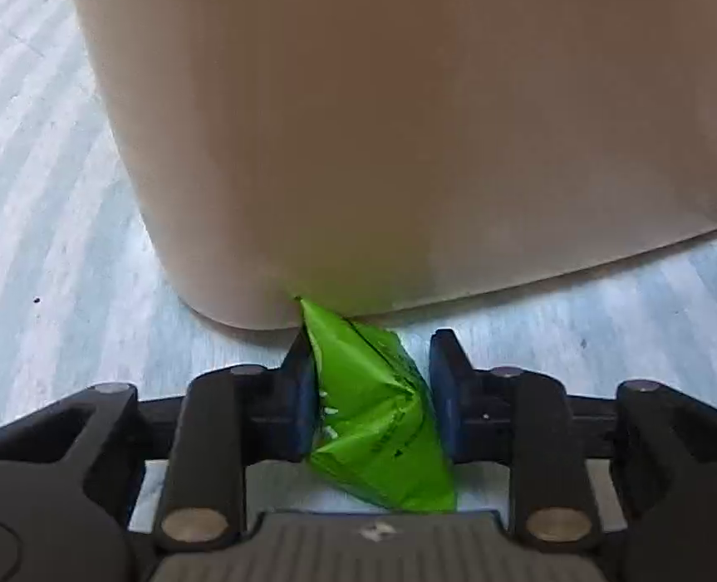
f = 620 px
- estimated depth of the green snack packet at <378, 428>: 4.8 in
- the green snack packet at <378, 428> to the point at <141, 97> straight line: 3.1 in
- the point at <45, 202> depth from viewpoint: 7.6 in
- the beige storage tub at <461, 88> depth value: 4.3 in
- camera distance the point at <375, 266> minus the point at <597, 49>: 1.6 in
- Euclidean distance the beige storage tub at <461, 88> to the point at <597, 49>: 1.1 in
